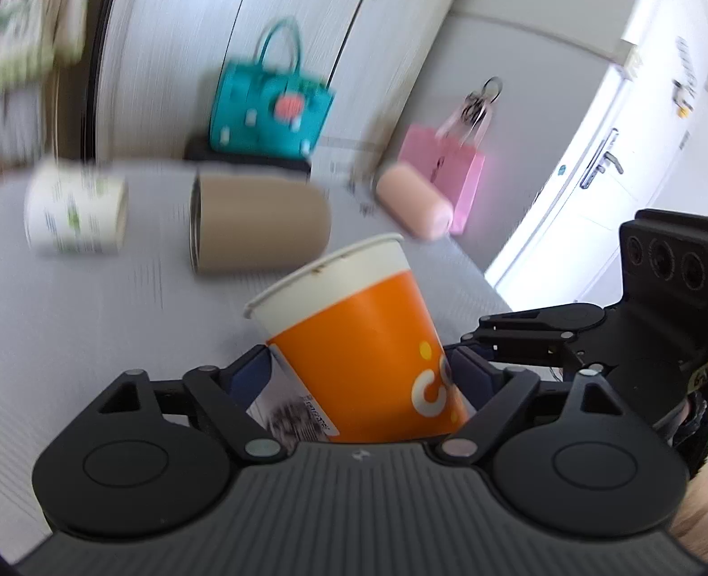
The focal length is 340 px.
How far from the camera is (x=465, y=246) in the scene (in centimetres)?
99.6

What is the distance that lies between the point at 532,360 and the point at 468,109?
944mm

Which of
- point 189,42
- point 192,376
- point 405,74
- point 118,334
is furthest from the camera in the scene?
point 405,74

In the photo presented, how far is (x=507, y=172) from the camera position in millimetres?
837

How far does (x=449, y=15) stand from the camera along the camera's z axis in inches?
35.55

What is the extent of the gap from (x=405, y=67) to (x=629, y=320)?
117.6cm

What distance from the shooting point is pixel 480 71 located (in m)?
0.861

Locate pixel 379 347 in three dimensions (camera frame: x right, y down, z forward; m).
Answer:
(0.010, 0.023, 0.129)

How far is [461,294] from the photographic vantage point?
14.32 inches

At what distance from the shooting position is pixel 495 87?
2.707ft

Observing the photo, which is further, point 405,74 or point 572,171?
point 405,74

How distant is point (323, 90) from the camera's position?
74.2cm

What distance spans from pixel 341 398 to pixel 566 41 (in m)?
1.023

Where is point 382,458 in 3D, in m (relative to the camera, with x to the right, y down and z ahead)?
(0.005, 0.033, 0.058)

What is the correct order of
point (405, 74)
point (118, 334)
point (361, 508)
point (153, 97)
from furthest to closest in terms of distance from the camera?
1. point (405, 74)
2. point (153, 97)
3. point (118, 334)
4. point (361, 508)

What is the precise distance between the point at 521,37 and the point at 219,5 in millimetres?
867

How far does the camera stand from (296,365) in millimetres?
135

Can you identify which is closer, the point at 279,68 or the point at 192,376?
the point at 192,376

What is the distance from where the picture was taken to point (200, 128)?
2.709 feet

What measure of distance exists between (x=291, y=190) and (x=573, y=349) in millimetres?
219

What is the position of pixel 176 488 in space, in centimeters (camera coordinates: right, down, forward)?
(-3.1, 3.6, 4.5)

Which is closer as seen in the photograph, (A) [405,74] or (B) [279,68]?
(B) [279,68]

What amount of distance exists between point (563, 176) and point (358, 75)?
71.5 cm
